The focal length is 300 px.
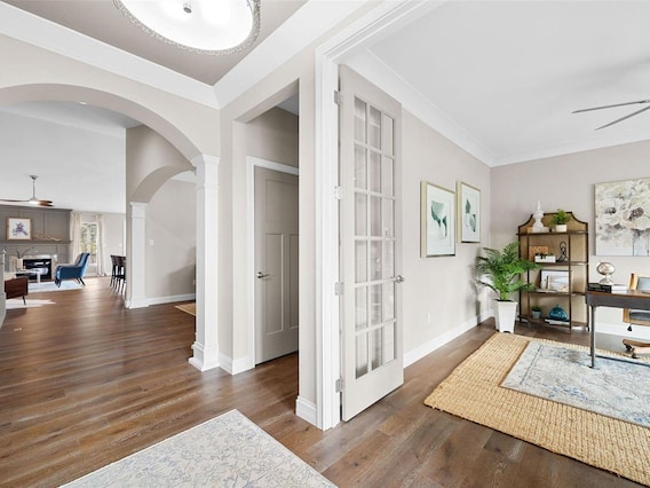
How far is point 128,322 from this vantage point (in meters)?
4.74

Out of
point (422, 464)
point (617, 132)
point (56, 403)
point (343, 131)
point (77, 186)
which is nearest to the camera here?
point (422, 464)

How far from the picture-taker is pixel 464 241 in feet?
13.1

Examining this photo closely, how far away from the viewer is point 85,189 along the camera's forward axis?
8761 millimetres

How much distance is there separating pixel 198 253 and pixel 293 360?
58.3 inches

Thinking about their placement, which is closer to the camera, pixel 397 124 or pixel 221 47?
pixel 221 47

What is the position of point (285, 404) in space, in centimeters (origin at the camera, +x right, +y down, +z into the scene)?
(-29, 122, 228)

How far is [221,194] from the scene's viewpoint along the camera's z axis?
9.88ft

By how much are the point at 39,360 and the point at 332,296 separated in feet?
10.9

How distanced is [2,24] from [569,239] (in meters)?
6.03

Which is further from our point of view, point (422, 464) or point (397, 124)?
point (397, 124)

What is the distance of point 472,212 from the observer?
4208mm

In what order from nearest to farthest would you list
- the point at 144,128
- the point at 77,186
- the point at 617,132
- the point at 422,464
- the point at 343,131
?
the point at 422,464, the point at 343,131, the point at 617,132, the point at 144,128, the point at 77,186

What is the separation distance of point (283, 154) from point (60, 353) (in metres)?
3.26

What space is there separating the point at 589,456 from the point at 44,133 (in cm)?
762

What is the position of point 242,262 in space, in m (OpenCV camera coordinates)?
(-0.80, 0.18, 2.94)

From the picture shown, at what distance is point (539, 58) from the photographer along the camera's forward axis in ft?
7.81

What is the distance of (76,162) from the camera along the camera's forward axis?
6504mm

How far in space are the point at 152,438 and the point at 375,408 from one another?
1.48m

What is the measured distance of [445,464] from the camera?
5.33ft

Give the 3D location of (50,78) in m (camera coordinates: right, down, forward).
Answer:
(-1.89, -1.14, 2.16)

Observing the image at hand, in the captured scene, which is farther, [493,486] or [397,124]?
[397,124]

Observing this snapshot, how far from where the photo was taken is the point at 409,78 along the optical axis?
272 cm
